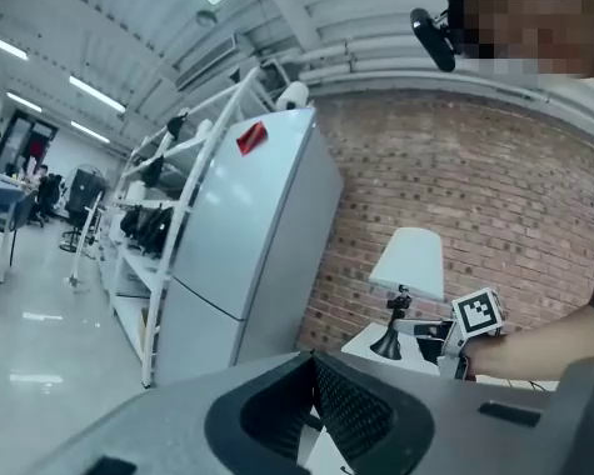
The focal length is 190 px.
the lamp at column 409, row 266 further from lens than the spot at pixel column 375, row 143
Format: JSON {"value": false}
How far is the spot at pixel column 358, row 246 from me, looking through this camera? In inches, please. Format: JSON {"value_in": 41.9}
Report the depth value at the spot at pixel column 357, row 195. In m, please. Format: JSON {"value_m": 1.161}
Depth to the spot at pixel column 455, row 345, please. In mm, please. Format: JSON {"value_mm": 207}
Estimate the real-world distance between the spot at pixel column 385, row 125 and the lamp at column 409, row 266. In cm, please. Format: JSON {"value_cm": 124.2}
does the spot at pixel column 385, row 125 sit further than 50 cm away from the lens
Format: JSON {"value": true}
